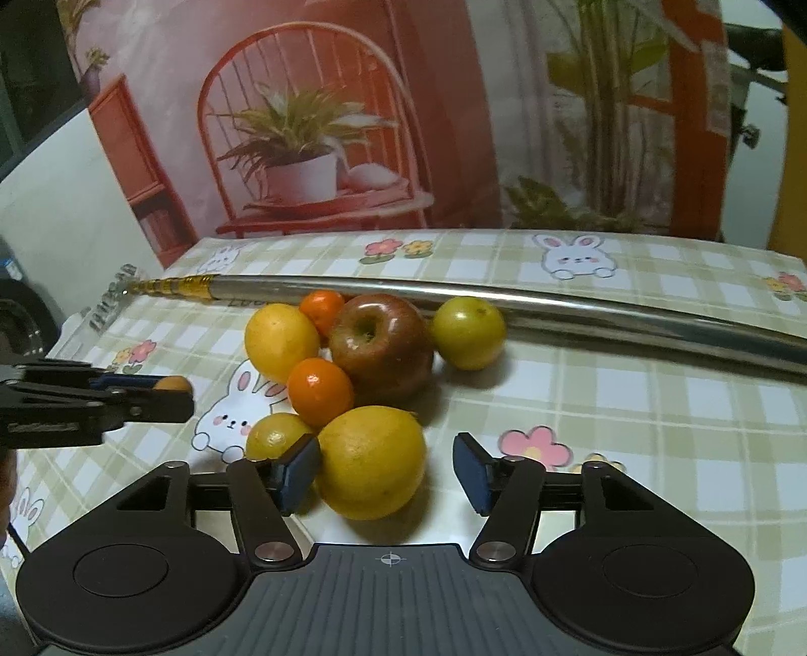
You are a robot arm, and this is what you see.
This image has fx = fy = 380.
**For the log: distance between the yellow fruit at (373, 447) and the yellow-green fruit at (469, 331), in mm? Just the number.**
99

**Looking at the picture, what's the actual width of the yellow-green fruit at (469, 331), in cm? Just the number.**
4.7

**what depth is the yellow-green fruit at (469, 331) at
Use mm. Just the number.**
221

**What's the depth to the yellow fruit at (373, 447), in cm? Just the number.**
15.8

